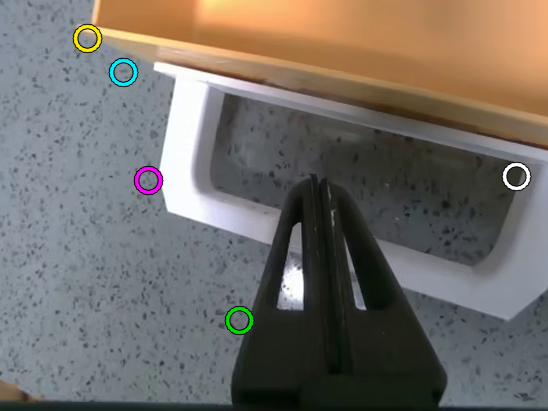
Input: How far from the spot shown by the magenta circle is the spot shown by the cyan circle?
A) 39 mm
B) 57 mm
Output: B
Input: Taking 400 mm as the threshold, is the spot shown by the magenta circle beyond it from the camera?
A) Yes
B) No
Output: B
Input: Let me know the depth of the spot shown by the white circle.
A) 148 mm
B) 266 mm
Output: A
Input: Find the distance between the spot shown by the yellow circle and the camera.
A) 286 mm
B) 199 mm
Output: B
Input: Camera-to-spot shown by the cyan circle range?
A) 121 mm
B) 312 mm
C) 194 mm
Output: C
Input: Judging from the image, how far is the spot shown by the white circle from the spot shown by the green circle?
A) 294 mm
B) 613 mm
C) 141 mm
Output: C
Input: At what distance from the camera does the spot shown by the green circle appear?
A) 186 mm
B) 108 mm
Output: A
